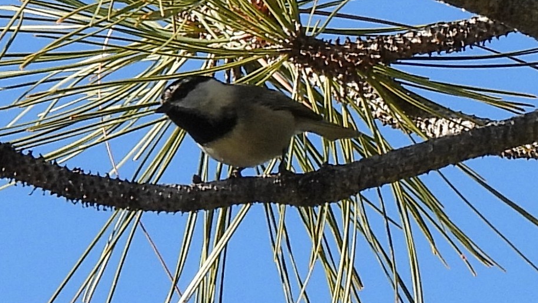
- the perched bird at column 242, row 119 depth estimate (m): 0.857
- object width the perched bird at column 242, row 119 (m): 0.049
